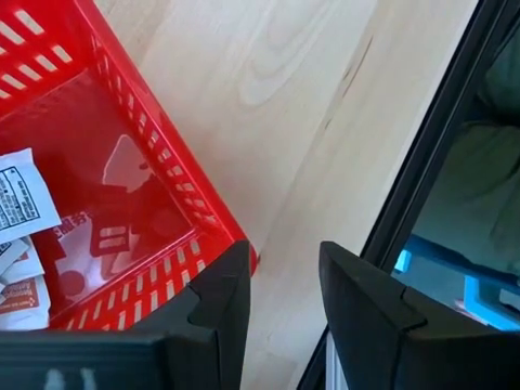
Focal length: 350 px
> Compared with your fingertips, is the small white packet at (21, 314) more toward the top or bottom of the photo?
The small white packet at (21, 314) is closer to the bottom edge than the fingertips.
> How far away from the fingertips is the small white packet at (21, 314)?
About 124 mm straight-line.
